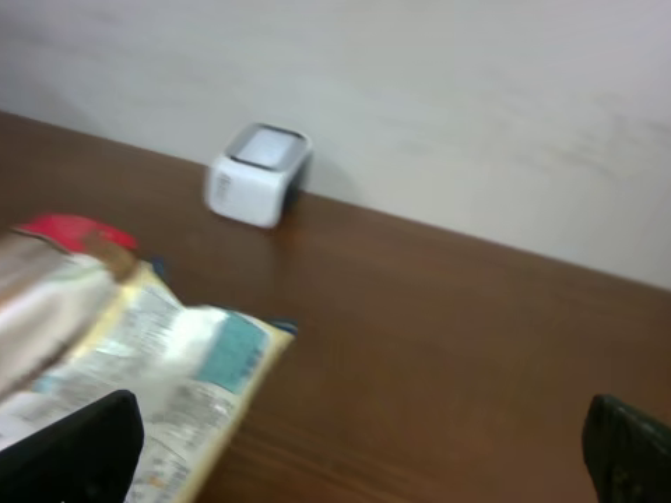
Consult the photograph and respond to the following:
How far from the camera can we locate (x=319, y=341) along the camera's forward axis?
38.4 centimetres

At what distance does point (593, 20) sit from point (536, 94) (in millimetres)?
94

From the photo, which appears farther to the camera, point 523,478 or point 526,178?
point 526,178

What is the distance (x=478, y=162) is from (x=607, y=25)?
20.3 cm

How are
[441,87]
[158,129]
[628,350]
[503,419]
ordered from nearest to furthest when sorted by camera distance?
[503,419]
[628,350]
[441,87]
[158,129]

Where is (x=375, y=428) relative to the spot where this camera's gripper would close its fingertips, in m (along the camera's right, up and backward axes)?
(0.023, -0.088, -0.218)

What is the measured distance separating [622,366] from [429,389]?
21.0cm

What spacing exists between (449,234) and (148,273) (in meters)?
0.406

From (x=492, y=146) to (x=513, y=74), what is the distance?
0.087 metres

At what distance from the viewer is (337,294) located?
45.0cm

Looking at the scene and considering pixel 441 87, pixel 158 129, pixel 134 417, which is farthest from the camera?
pixel 158 129

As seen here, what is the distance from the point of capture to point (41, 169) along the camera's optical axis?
59.4 centimetres

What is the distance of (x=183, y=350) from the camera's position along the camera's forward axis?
0.305m

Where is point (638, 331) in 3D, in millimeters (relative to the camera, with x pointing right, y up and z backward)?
(332, -88, -476)

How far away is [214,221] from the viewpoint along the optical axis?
544 mm

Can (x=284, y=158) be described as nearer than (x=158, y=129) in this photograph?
Yes

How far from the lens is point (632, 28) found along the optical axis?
474 millimetres

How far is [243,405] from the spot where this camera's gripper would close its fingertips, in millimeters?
214

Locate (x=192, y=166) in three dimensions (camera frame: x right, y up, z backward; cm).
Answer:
(-21.2, 12.6, -68.6)

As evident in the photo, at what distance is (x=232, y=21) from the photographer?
0.600 meters

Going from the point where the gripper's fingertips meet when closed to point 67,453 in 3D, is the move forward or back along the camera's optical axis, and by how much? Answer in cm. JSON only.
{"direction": "back", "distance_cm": 2.0}

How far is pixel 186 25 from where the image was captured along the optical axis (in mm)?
621

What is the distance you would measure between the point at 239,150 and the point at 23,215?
23.9 cm

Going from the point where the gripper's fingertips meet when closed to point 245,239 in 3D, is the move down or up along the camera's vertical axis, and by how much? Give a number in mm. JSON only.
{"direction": "up", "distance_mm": 48}

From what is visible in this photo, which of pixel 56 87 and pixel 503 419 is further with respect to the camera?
pixel 56 87

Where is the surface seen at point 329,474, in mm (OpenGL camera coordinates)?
(-3, -136, -277)

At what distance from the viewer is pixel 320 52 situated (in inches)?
22.96
